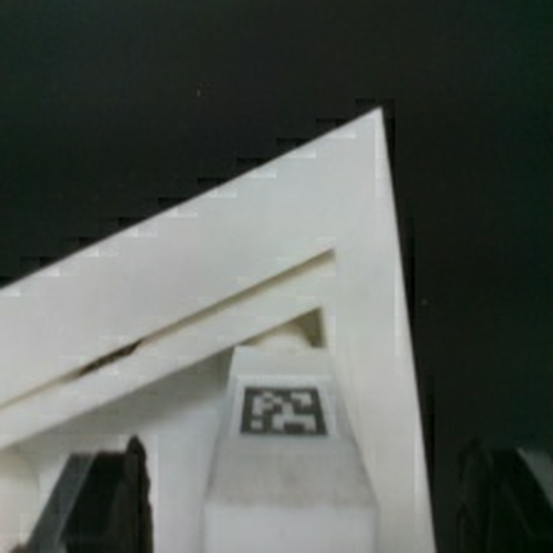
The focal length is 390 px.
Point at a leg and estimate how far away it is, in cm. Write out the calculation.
Position in the image: (287, 445)
Endpoints: (216, 449), (356, 449)
Span in the image = 356 − 216 = 140 px
True span ≈ 2.9 cm
Distance = focal length × true span ÷ span in the image = 390 × 2.9 ÷ 140 = 8.1 cm
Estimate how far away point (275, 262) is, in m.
0.125
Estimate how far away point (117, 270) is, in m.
0.124
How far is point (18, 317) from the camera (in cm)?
12.5
